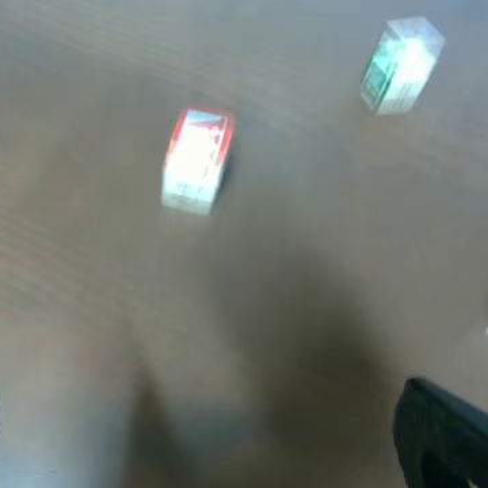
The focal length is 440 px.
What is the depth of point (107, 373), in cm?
20.0
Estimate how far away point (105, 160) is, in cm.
27.0
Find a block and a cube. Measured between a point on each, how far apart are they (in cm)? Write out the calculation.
Block: pixel (194, 167), depth ≈ 23.4 cm
Cube: pixel (411, 39), depth ≈ 30.0 cm
Offset in the image plane ≈ 18.0 cm
Depth offset = 30.0 - 23.4 = 6.6 cm
Total distance = sqrt(offset in the image plane^2 + depth offset^2) = sqrt(18.0^2 + 6.6^2) = 19.2 cm
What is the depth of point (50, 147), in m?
0.273
